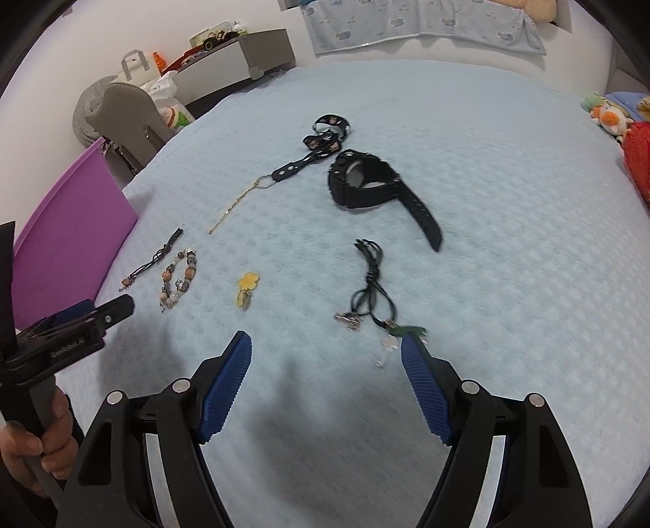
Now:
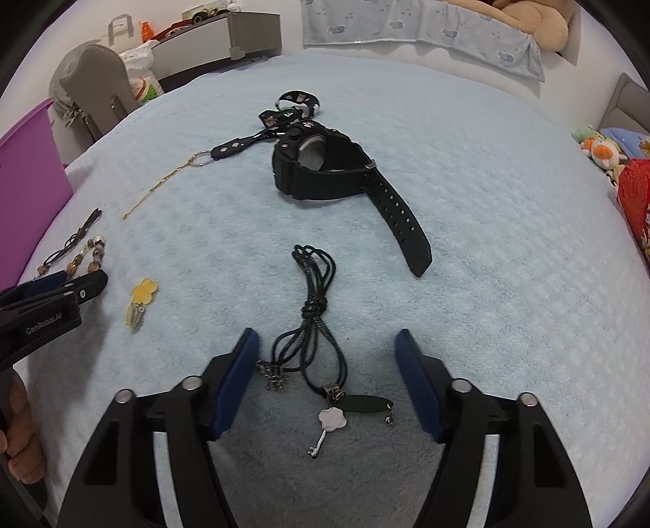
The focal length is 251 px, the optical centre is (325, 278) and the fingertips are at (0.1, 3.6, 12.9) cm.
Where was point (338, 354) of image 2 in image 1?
[390, 302]
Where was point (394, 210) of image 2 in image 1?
[418, 208]
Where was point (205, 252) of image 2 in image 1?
[291, 250]
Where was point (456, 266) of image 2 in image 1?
[462, 242]
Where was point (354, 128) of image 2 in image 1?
[380, 143]
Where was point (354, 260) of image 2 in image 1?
[394, 245]
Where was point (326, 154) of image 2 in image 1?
[364, 171]
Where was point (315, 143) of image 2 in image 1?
[357, 166]
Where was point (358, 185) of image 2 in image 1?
[391, 193]
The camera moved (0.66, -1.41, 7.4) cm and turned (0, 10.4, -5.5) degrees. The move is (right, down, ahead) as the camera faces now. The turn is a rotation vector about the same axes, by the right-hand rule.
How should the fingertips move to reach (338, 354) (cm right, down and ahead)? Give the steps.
Match in image 1: (390, 302)
Lens distortion: small
Without the rotation = (390, 302) rotated by (0, -10.4, 5.5) degrees = (341, 305)
Parallax in y = 305 − 354 = -49 px
Pixels from centre = 305 − 278 = 27 px
Depth = (focal length × move down − pixels from centre × move ahead) / parallax = (251 × (-1.41) − 27 × 7.4) / (-49) = (-353.91 − 199.8) / (-49) = -553.71 / (-49) = 11.3 cm
Right of the camera ≈ 0.6 cm
Down from the camera ≈ 3.6 cm
Offset = (right, down, depth) − fingertips = (0.6, 3.6, 11.3) − (0.1, 3.6, 12.9) = (0.5, 0.0, -1.6) cm
Would the fingertips close on that exact spot? yes
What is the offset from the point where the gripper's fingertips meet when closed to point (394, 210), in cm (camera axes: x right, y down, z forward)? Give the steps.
Match in image 1: (418, 208)
Lens distortion: too large to triangulate
Depth ≈ 14.6 cm
Right of the camera ≈ 4.2 cm
Down from the camera ≈ -4.2 cm
Offset = (right, down, depth) − fingertips = (4.2, -4.2, 14.6) − (0.1, 3.6, 12.9) = (4.1, -7.8, 1.7) cm
Would the fingertips close on that exact spot? no
